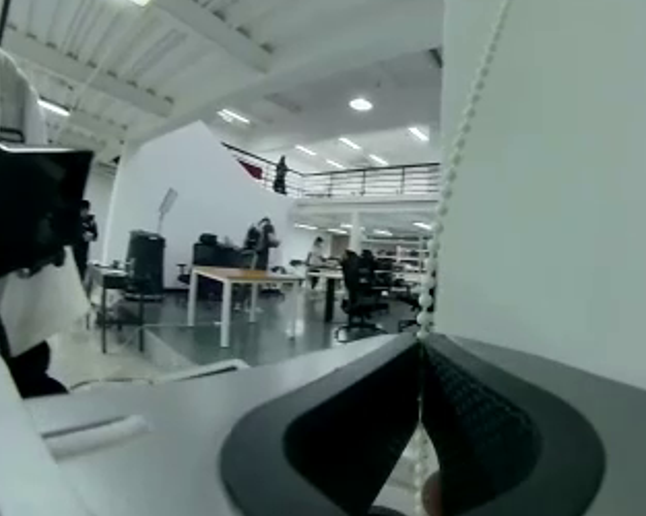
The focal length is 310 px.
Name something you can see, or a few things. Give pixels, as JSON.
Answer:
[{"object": "vertical bead chain", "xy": [457, 157]}]

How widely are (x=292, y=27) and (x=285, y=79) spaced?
38.1 centimetres

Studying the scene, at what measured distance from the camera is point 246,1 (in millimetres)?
1591

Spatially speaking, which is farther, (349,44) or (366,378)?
(349,44)

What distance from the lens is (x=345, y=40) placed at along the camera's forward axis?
65.34 inches

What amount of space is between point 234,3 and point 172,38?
728mm

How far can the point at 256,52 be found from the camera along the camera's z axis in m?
2.039

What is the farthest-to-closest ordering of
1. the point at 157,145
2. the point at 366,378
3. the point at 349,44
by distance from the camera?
the point at 157,145 → the point at 349,44 → the point at 366,378

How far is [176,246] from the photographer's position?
4.678 metres

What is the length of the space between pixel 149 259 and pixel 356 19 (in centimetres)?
397.8

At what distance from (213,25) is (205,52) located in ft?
1.585

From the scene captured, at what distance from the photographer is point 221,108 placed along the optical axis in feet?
8.885

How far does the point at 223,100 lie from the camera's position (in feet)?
8.350

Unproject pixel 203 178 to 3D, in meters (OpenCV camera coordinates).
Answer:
(-1.813, -1.107, 4.667)

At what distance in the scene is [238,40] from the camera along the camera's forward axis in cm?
191.5

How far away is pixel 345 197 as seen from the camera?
4.864 meters

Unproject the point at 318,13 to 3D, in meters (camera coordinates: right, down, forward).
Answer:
(-0.122, -1.479, 1.602)

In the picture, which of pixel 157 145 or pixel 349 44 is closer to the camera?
pixel 349 44
